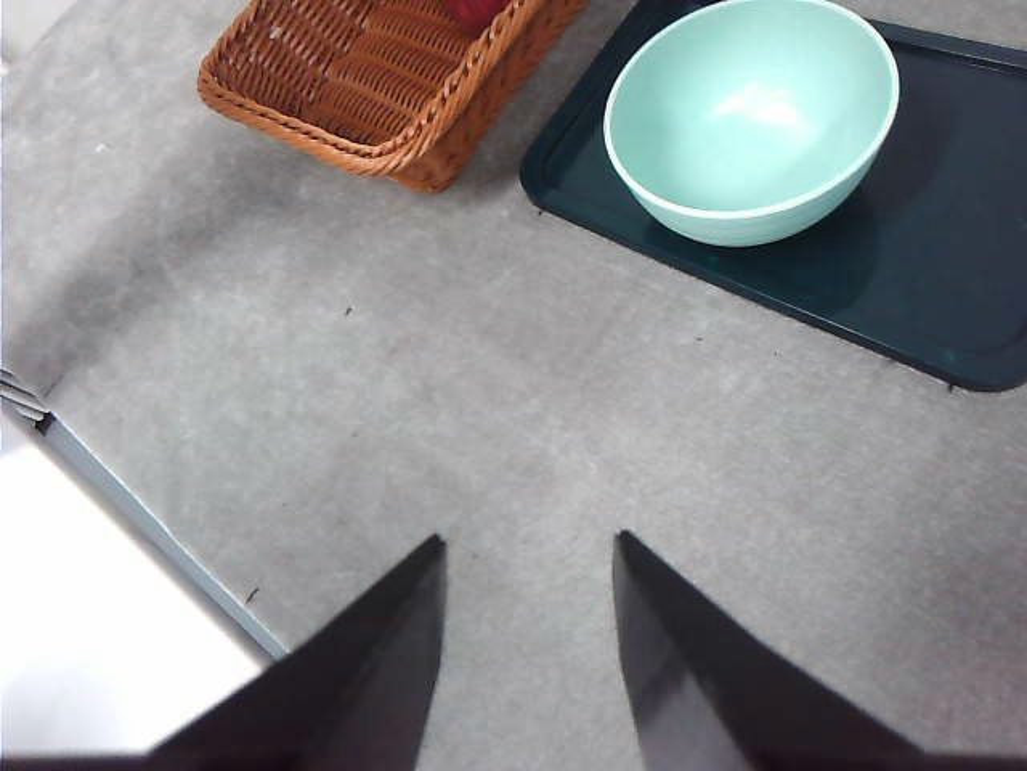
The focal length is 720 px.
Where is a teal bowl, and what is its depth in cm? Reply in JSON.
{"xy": [750, 116], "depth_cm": 36.5}
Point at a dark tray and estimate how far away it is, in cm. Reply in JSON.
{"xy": [910, 273], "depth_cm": 31.4}
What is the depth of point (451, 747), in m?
0.30
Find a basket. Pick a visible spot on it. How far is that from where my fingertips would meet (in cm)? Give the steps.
Where the fingertips would meet: pixel (532, 557), depth ≈ 12.3 cm
Basket: pixel (376, 87), depth ≈ 46.7 cm
Forward = object depth - fingertip depth = 46.7 - 12.3 = 34.4 cm
Right of the fingertips ≈ -9.7 cm
Down from the fingertips ≈ -22.0 cm
Straight-line distance = √(forward² + right² + down²) = √(34.4² + (-9.7)² + (-22.0)²) = 42.0 cm
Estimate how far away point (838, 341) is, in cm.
31.6
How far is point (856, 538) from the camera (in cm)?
28.2
